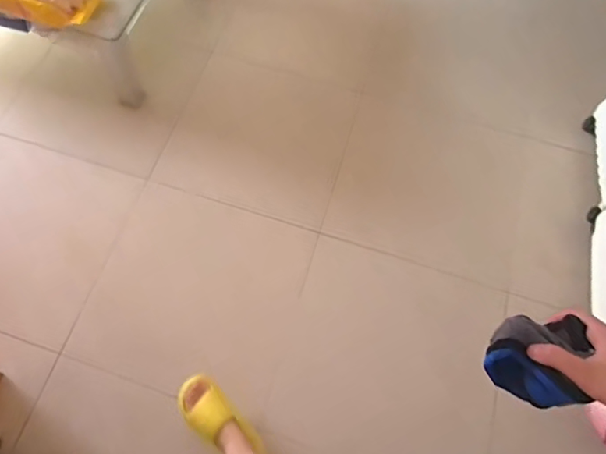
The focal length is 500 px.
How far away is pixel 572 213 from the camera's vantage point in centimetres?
167.4

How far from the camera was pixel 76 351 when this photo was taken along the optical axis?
1342 mm

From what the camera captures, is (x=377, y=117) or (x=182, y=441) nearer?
(x=182, y=441)

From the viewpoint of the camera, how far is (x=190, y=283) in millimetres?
1462

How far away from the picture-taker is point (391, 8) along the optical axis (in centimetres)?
196.0

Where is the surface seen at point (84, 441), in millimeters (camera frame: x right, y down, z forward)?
(-544, 530, 1229)

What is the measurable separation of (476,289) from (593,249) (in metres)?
0.370

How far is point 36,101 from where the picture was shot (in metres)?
1.731

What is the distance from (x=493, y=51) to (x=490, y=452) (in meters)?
1.337

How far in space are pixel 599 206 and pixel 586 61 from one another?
583mm

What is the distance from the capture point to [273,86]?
70.64 inches

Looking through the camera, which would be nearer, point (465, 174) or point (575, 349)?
point (575, 349)

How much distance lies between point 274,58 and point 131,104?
557 mm

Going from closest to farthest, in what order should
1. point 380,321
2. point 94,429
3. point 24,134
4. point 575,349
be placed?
point 575,349 → point 94,429 → point 380,321 → point 24,134

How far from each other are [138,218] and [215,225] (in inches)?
9.99

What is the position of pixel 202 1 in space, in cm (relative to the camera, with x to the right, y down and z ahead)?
(-39.9, -89.3, 188.4)

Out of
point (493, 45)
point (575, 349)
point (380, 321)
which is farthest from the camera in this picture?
point (493, 45)

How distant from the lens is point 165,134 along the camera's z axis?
166.6 centimetres

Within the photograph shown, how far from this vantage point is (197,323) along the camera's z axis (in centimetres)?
140.8

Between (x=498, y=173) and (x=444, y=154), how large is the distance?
0.188m

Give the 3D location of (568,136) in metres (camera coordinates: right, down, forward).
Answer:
(0.906, -0.314, 1.774)

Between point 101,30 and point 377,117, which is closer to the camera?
point 101,30

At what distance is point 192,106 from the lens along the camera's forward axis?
170.9 cm
